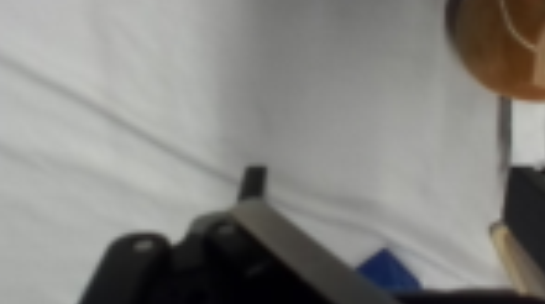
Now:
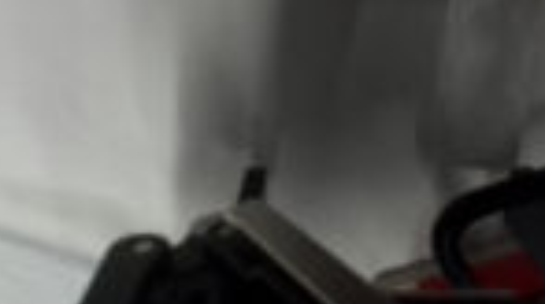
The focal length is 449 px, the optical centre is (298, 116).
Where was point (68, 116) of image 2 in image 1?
[358, 165]
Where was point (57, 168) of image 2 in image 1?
[351, 186]
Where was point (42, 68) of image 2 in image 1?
[351, 147]
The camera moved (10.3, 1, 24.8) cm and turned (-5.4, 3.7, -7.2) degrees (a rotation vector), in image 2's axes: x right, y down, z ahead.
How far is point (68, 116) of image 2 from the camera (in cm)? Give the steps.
Match in image 1: (358, 165)
Lens distortion: small
Without the rotation = (358, 165) rotated by (5.4, -3.7, 7.2) degrees = (325, 128)
Shift in x = 325 - 68 = 257 px
Pixels from centre = 325 - 298 = 27 px
Depth = (focal length * move right - pixels from centre * move ahead) / shift = (449 * 10.3 - 27 * 24.8) / 257 = (4624.7 - 669.6) / 257 = 3955.1 / 257 = 15.4 cm
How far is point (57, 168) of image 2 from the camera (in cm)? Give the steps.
Match in image 1: (351, 186)
Lens distortion: small
Without the rotation = (351, 186) rotated by (5.4, -3.7, 7.2) degrees = (315, 147)
Shift in x = 315 - 57 = 258 px
Pixels from centre = 315 - 298 = 17 px
Depth = (focal length * move right - pixels from centre * move ahead) / shift = (449 * 10.3 - 17 * 24.8) / 258 = (4624.7 - 421.6) / 258 = 4203.1 / 258 = 16.3 cm
